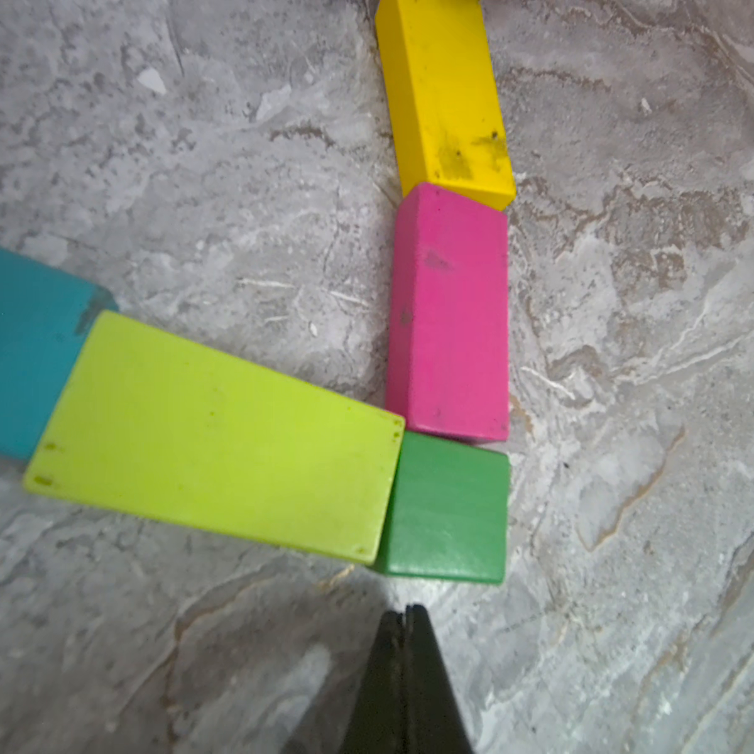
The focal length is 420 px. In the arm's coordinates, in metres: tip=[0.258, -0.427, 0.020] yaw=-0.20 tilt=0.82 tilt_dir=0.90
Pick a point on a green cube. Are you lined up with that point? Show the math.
Green cube: pixel (445, 509)
Spot straight below the gripper: (396, 620)
Gap right in the image ≈ 0.004 m
Gap up in the image ≈ 0.023 m
Image right, in the arm's axes = (cos(yaw), sin(yaw)) = (cos(-0.20), sin(-0.20)) = (0.980, -0.199)
Image up, in the arm's axes = (-sin(yaw), cos(yaw)) = (0.199, 0.980)
Move = gap right × image right + gap up × image up = 0.004 × (0.980, -0.199) + 0.023 × (0.199, 0.980) = (0.008, 0.022) m
Goal = tip + move = (0.258, -0.427) + (0.008, 0.022) = (0.266, -0.405) m
Length of the move = √(0.008² + 0.022²) = 0.023 m
Lined up (within 0.02 m)? 0.023 ≥ 0.02, so no
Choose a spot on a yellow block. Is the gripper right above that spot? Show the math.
Yellow block: pixel (442, 92)
Spot straight below the gripper: (396, 620)
Gap right in the image ≈ 0.005 m
Gap up in the image ≈ 0.126 m
Image right, in the arm's axes = (cos(yaw), sin(yaw)) = (cos(-0.20), sin(-0.20)) = (0.980, -0.199)
Image up, in the arm's axes = (-sin(yaw), cos(yaw)) = (0.199, 0.980)
Move = gap right × image right + gap up × image up = 0.005 × (0.980, -0.199) + 0.126 × (0.199, 0.980) = (0.030, 0.122) m
Goal = tip + move = (0.258, -0.427) + (0.030, 0.122) = (0.288, -0.305) m
Length of the move = √(0.030² + 0.122²) = 0.126 m
Lined up (within 0.02 m)? 0.126 ≥ 0.02, so no
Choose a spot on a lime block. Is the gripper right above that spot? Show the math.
Lime block: pixel (216, 437)
Spot straight below the gripper: (396, 620)
Gap right in the image ≈ -0.043 m
Gap up in the image ≈ 0.036 m
Image right, in the arm's axes = (cos(yaw), sin(yaw)) = (cos(-0.20), sin(-0.20)) = (0.980, -0.199)
Image up, in the arm's axes = (-sin(yaw), cos(yaw)) = (0.199, 0.980)
Move = gap right × image right + gap up × image up = -0.043 × (0.980, -0.199) + 0.036 × (0.199, 0.980) = (-0.035, 0.044) m
Goal = tip + move = (0.258, -0.427) + (-0.035, 0.044) = (0.223, -0.383) m
Length of the move = √((-0.035)² + 0.044²) = 0.056 m
Lined up (within 0.02 m)? 0.056 ≥ 0.02, so no
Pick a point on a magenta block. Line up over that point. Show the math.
Magenta block: pixel (448, 313)
Spot straight below the gripper: (396, 620)
Gap right in the image ≈ 0.006 m
Gap up in the image ≈ 0.066 m
Image right, in the arm's axes = (cos(yaw), sin(yaw)) = (cos(-0.20), sin(-0.20)) = (0.980, -0.199)
Image up, in the arm's axes = (-sin(yaw), cos(yaw)) = (0.199, 0.980)
Move = gap right × image right + gap up × image up = 0.006 × (0.980, -0.199) + 0.066 × (0.199, 0.980) = (0.019, 0.063) m
Goal = tip + move = (0.258, -0.427) + (0.019, 0.063) = (0.277, -0.364) m
Length of the move = √(0.019² + 0.063²) = 0.066 m
Lined up before moving (within 0.02 m)? 0.066 ≥ 0.02, so no
